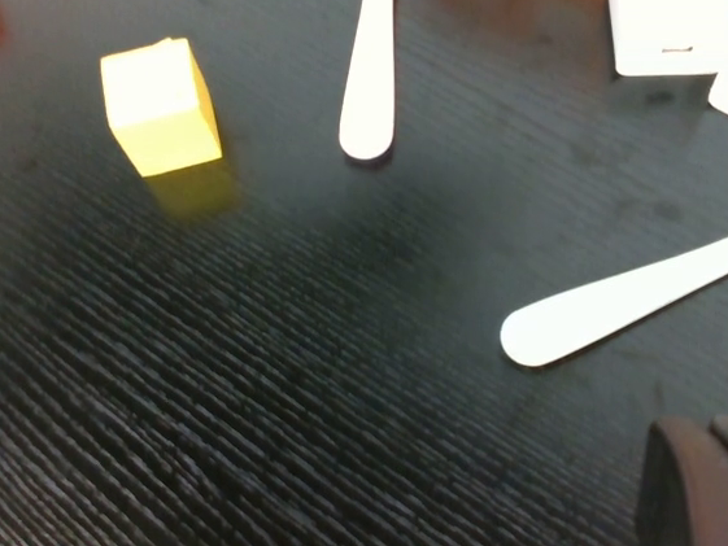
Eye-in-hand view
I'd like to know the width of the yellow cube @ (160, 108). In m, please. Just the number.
0.045
